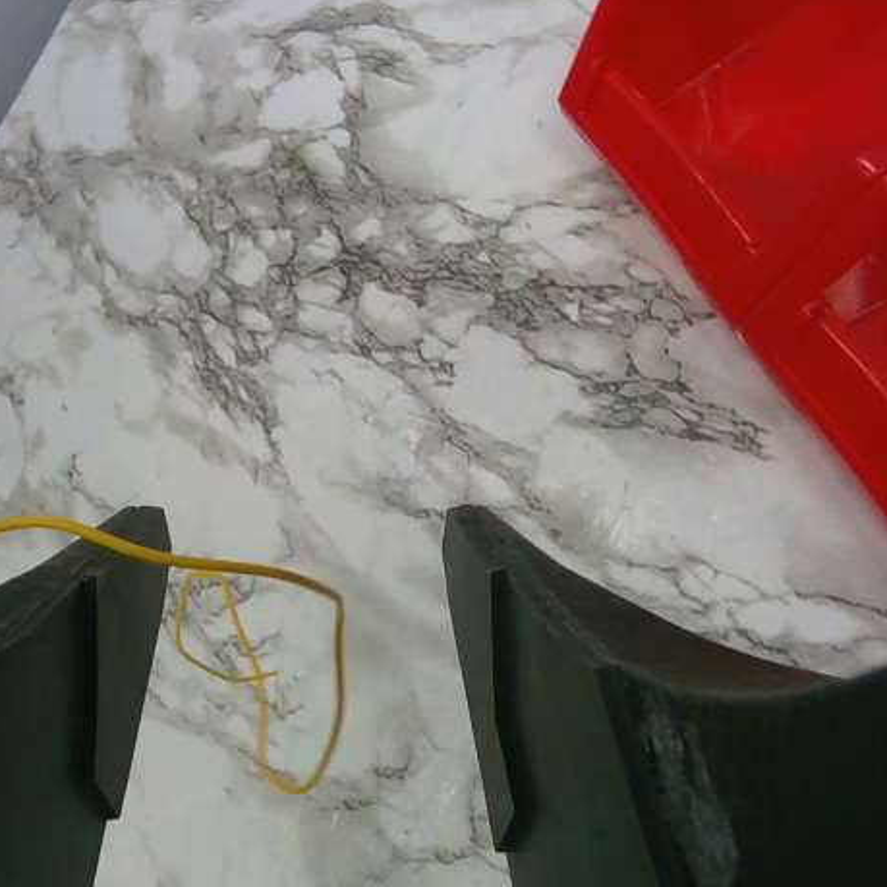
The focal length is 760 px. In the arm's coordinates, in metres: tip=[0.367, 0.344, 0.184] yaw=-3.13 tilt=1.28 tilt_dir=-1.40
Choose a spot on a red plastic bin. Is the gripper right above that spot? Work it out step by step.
Red plastic bin: pixel (762, 95)
Spot straight below the gripper: (528, 615)
Gap right in the picture ≈ 0.115 m
Gap up in the picture ≈ 0.186 m
Picture right, in the arm's axes = (cos(yaw), sin(yaw)) = (cos(-3.13), sin(-3.13)) = (-1.000, -0.012)
Picture up, in the arm's axes = (-sin(yaw), cos(yaw)) = (0.012, -1.000)
Move = gap right * picture right + gap up * picture up = 0.115 * (-1.000, -0.012) + 0.186 * (0.012, -1.000) = (-0.113, -0.187) m
Target = tip + move = (0.367, 0.344) + (-0.113, -0.187) = (0.254, 0.157) m
Distance to move = sqrt((-0.113)^2 + (-0.187)^2) = 0.218 m
Lined up (within 0.02 m)? 0.218 >= 0.02, so no
